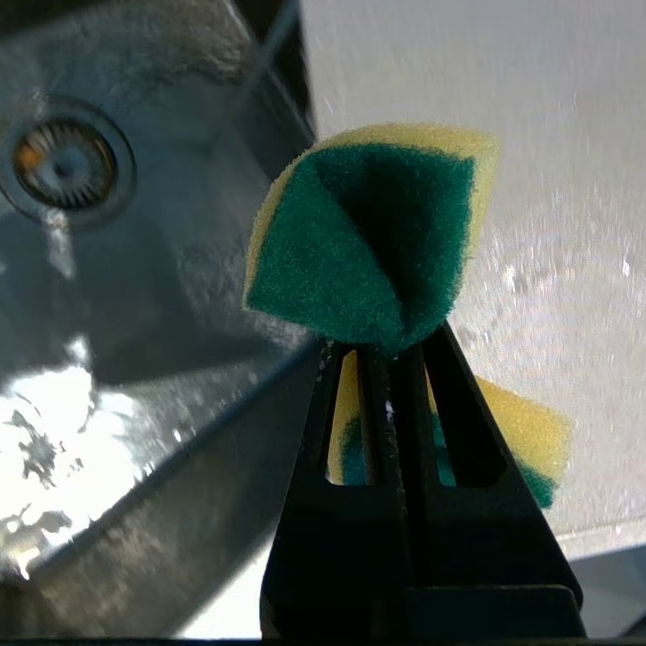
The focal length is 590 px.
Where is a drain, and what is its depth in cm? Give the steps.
Position in the image: (60, 151)
Opposite edges: (60, 224), (65, 97)
Apparent span = √((65 − 60)² + (224 − 97)²) = 127 px
Actual span ≈ 11.9 cm
Distance = focal length × actual span / apparent span = 590 × 11.9 / 127 = 55.3 cm
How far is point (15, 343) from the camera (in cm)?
48.6
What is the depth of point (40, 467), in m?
0.479
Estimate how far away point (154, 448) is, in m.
0.522
